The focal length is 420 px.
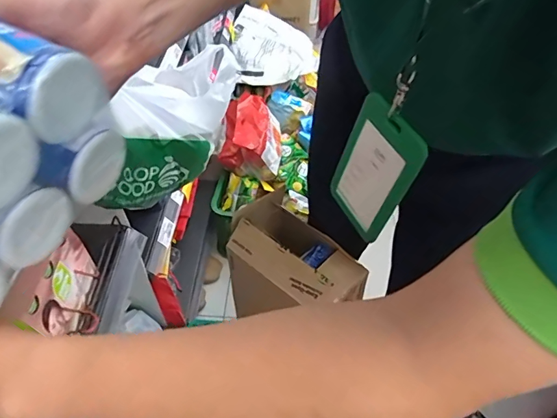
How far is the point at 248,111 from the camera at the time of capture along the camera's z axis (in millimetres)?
1369

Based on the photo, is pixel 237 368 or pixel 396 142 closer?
pixel 237 368

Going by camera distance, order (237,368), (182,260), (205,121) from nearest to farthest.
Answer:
(237,368) < (205,121) < (182,260)

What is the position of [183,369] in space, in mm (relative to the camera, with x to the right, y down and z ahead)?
(-56, 95, 249)

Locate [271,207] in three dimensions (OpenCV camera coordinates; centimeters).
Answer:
(-1.6, -0.3, 88.8)

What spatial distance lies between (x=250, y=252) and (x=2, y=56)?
0.585 meters

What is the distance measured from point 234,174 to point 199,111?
68.3 cm

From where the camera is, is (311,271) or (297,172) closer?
(311,271)

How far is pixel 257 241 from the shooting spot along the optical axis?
2.582 ft

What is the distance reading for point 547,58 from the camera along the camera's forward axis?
263 mm

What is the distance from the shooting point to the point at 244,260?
0.793 m

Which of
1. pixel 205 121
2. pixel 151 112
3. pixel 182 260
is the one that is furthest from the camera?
pixel 182 260

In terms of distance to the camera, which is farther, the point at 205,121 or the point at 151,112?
the point at 205,121

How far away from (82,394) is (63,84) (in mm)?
184

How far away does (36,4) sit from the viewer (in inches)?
10.84

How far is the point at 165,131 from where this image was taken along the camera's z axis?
2.170ft

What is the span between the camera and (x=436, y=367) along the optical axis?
19.6cm

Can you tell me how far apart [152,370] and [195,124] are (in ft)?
1.658

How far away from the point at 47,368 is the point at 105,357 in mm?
37

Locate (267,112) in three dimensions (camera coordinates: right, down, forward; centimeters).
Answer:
(-3.6, -32.1, 140.6)

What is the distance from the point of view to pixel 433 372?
19.7 cm

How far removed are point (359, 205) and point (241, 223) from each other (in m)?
0.470

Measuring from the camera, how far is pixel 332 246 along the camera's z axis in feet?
2.721
